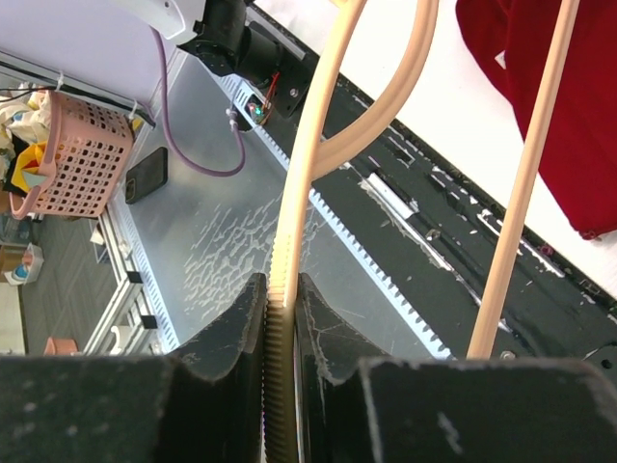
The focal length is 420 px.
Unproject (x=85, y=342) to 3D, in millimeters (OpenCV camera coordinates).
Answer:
(-1645, 821, 2959)

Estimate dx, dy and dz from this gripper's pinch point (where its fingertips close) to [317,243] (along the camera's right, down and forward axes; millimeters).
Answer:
(21, -3, 349)

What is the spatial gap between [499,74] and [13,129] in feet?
2.990

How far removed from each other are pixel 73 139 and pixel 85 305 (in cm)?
267.7

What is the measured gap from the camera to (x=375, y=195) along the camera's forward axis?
453 millimetres

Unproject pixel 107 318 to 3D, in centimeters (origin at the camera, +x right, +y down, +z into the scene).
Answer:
(-40.0, 17.4, 80.2)

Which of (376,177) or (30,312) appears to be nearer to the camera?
(376,177)

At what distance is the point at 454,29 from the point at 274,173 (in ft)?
0.886

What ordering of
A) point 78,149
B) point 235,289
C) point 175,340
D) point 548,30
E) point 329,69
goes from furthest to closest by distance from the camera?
point 78,149, point 175,340, point 235,289, point 548,30, point 329,69

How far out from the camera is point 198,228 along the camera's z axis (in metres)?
0.676

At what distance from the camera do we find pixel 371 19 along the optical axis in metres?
0.496

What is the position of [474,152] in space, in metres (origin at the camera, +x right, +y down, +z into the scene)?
(0.152, -0.072, 0.392)

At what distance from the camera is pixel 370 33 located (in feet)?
1.621

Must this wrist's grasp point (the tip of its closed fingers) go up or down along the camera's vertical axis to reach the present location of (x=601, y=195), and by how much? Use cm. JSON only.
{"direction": "up", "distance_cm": 4.3}

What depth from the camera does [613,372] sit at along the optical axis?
0.297 m

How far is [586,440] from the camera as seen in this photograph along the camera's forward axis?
32 mm

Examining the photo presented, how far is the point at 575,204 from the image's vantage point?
31.5 centimetres

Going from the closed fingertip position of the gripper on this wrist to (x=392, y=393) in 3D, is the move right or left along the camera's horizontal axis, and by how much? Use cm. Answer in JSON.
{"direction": "right", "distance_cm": 1.7}

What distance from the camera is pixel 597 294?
0.316 meters

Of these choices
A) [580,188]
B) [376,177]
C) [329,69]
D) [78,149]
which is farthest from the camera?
[78,149]

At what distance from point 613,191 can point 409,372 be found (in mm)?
338

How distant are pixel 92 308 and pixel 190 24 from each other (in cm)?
299.2

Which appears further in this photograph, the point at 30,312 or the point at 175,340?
the point at 30,312

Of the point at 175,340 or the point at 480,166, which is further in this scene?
the point at 175,340

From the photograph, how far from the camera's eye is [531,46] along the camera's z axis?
14.18 inches

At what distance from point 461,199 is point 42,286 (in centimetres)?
440.1

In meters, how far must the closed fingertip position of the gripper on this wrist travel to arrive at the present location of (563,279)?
0.276
